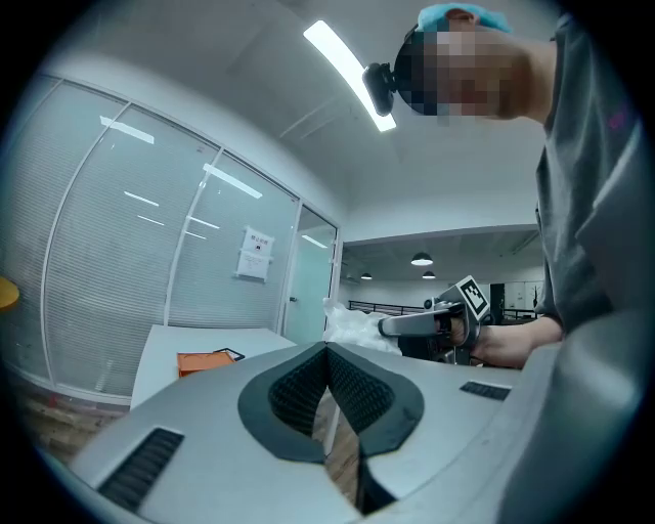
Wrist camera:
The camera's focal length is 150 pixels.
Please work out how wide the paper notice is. I'd say 1.1 ft.
